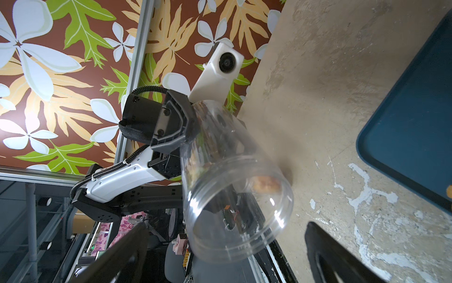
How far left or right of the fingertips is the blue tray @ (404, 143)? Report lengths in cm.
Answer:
right: 23.9 cm
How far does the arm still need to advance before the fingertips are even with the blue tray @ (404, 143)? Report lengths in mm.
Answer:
about 129 mm
